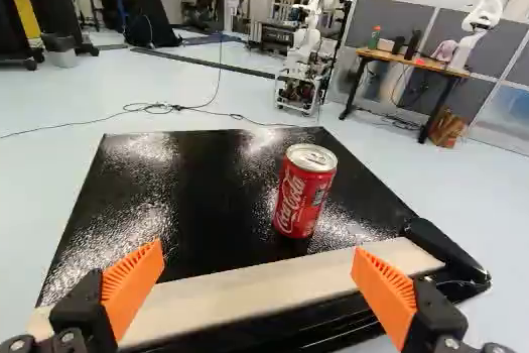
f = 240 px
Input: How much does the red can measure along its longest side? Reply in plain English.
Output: The object referred to as the red can is roughly 11.4cm long.
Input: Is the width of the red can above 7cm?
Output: no
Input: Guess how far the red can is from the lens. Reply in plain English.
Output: The red can is at a depth of 25.3cm.
